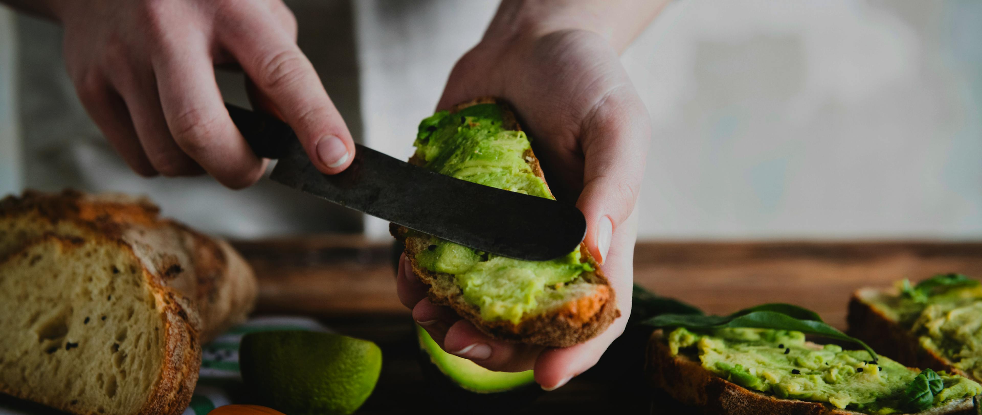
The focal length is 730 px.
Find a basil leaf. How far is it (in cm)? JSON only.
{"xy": [756, 322], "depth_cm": 36.2}
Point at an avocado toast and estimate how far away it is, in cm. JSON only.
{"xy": [490, 277], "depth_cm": 29.4}
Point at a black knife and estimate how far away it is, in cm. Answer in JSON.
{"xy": [422, 195], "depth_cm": 33.9}
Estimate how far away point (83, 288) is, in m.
0.400
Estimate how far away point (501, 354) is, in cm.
29.0
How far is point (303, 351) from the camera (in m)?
0.349
